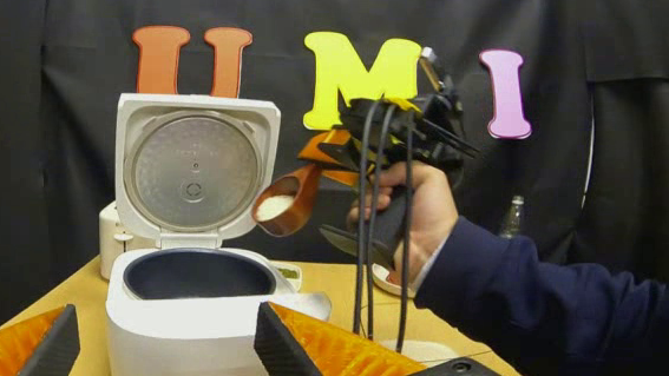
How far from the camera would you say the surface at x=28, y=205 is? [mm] 717 mm.
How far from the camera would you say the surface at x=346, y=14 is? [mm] 947 mm.
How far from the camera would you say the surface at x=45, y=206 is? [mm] 779 mm.
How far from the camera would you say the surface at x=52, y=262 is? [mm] 817 mm.
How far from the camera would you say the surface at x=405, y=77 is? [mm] 1005 mm.
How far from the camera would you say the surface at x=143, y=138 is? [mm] 437 mm.
